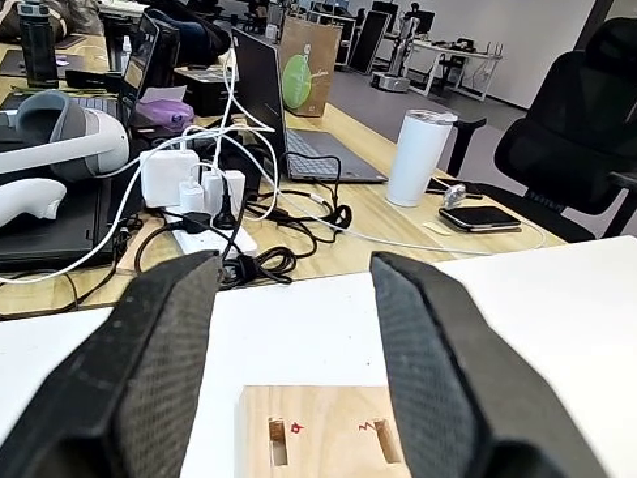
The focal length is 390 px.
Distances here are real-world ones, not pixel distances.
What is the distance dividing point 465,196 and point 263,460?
70.3 centimetres

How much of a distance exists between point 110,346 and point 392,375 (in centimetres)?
5.7

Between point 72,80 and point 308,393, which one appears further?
point 72,80

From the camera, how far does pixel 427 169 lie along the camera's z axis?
2.499 feet

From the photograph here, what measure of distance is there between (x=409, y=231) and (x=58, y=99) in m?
0.590

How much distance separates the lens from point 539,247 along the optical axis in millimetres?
745

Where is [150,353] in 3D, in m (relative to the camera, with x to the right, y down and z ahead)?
(-0.026, 0.018, 0.060)

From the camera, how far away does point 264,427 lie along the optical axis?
0.296 metres

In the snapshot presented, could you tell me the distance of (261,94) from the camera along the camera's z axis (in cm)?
74.7

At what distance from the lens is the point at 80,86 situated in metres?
1.079

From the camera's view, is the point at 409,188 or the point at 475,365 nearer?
the point at 475,365

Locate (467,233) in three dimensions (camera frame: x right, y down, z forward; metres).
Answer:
(0.275, -0.011, 0.748)

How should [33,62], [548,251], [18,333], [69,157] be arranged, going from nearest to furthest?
[18,333]
[69,157]
[548,251]
[33,62]

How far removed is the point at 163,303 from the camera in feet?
0.225

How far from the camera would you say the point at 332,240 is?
2.058 feet

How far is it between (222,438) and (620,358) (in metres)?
0.488

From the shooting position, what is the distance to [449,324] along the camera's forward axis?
0.221 ft

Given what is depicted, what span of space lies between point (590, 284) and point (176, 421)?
744mm

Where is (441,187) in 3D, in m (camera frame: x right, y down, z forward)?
(0.280, -0.117, 0.921)

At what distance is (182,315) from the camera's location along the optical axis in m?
0.074

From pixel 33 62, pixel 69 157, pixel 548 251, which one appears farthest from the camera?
pixel 33 62

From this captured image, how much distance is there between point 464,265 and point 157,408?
2.032 ft
